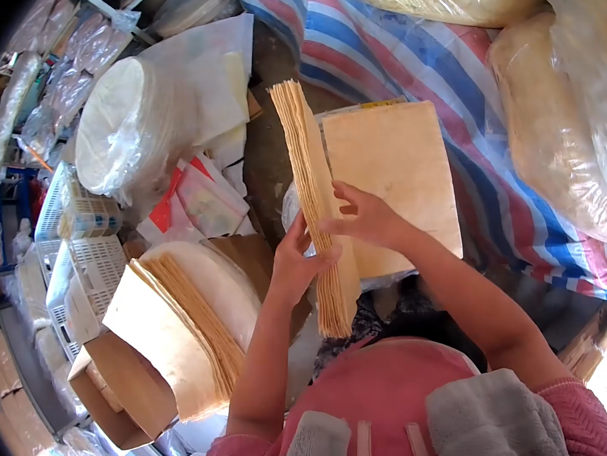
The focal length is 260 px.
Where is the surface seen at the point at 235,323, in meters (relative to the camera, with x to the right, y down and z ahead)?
(-0.187, 0.247, 0.648)

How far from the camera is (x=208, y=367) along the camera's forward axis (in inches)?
21.62

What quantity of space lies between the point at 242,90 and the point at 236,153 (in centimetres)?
31.8

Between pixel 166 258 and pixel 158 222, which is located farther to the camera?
pixel 158 222

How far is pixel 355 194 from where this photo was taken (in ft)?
1.198

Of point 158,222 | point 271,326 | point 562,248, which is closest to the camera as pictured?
point 271,326

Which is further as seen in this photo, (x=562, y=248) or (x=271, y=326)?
(x=562, y=248)

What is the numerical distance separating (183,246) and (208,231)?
51.9cm

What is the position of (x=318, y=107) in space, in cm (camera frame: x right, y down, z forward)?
(6.3, -66.4, 135.0)

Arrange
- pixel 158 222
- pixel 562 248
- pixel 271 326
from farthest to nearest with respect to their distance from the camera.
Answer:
pixel 158 222
pixel 562 248
pixel 271 326

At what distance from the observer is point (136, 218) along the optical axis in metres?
1.191

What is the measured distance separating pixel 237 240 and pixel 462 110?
32.16 inches

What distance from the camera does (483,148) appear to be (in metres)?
0.578

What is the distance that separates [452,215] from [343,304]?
395 mm

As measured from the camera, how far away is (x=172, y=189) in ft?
3.687

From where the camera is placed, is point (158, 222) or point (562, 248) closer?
point (562, 248)

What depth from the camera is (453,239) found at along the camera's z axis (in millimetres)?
568

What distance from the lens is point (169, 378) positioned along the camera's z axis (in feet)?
2.110

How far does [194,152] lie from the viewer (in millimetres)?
1151

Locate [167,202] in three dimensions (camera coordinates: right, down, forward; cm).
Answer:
(-66.8, -12.7, 115.6)

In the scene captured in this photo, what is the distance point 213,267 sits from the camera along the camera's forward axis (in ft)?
2.143

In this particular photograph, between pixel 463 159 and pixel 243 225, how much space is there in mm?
933

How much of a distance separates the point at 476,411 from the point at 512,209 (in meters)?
0.791
